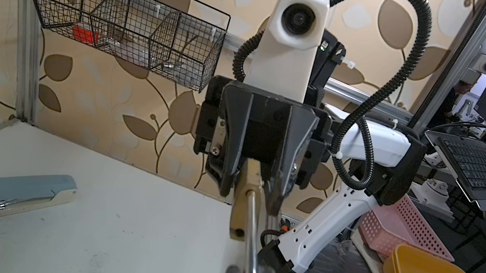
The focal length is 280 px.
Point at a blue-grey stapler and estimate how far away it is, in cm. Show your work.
Pixel: (18, 194)
Endpoints: (25, 176), (32, 209)
Apparent span = √((32 - 25)² + (209 - 176)²) = 34 px
Actual span ≈ 6.8 cm
Distance = focal length × actual span / apparent span = 280 × 6.8 / 34 = 56.0 cm
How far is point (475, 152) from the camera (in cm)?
71.2
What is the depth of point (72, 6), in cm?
62.7
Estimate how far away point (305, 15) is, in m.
0.18
